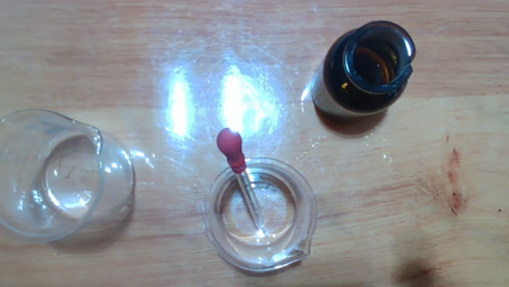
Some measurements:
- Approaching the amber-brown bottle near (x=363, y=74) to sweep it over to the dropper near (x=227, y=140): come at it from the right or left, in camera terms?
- right
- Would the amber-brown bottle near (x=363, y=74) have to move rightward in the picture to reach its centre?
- no
